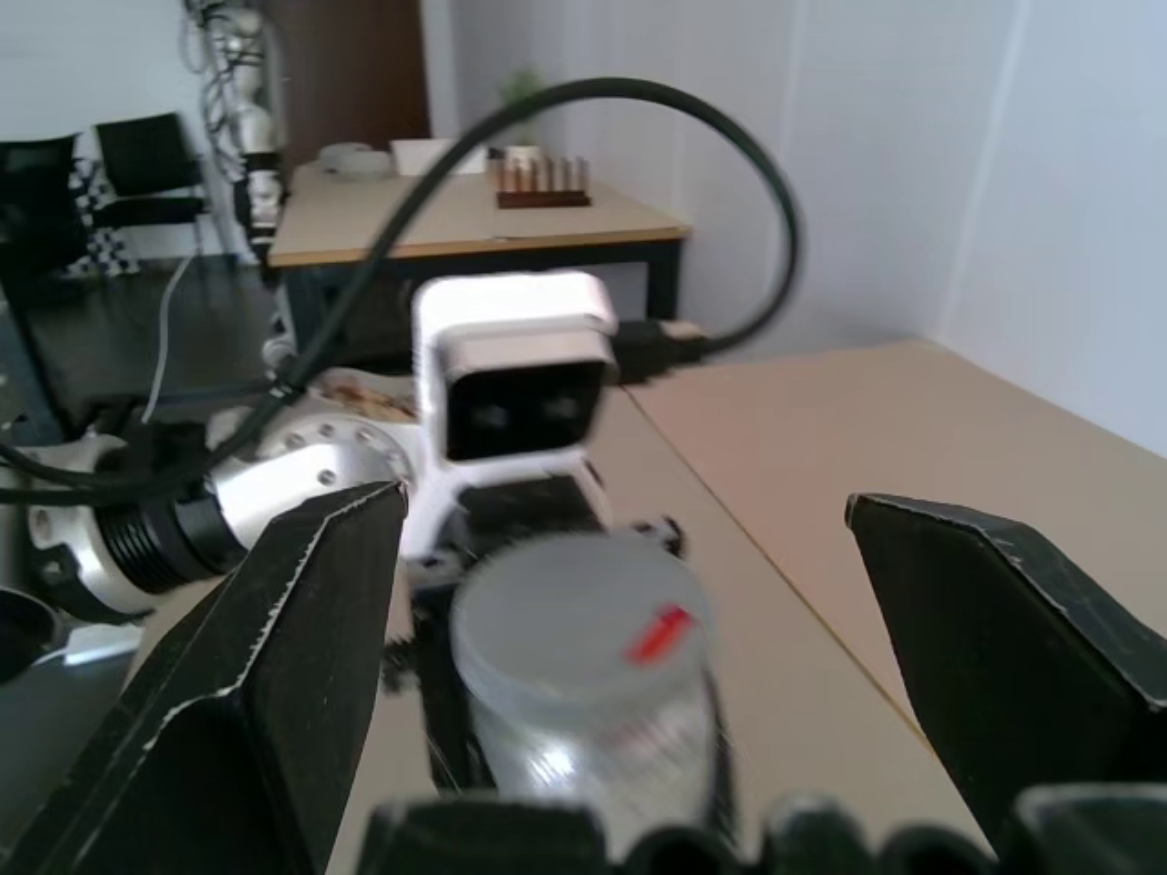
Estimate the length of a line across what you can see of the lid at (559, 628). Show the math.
Physical span ≈ 4.9 cm
Endpoints: (452, 631), (709, 624)
Span in the image = √((709 - 452)² + (631 - 624)²) = 257 px
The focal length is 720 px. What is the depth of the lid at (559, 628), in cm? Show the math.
Distance from the camera = focal length · physical span / span in the image = 720 · 4.9 / 257 = 13.7 cm
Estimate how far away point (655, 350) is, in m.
0.199
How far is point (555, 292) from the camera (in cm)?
18.3
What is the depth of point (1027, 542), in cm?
7.3
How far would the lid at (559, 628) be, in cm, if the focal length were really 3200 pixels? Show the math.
Distance from the camera = focal length · physical span / span in the image = 3200 · 4.9 / 257 = 61.0 cm
